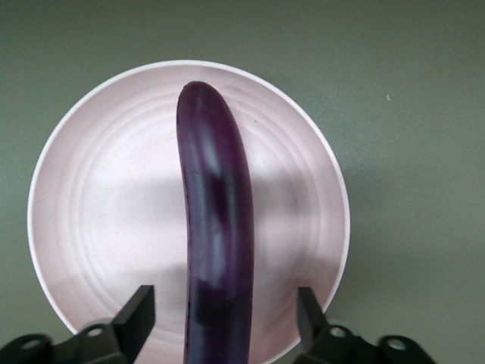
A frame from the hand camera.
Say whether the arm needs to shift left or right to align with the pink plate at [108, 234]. left
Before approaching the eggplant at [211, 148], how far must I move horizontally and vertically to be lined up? 0.007 meters left and 0.082 meters up
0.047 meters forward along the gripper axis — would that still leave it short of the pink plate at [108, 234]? no
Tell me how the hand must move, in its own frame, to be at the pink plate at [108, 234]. 0.082 meters left, 0.026 meters up and 0.036 meters forward
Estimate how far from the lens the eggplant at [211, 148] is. ~0.148 meters
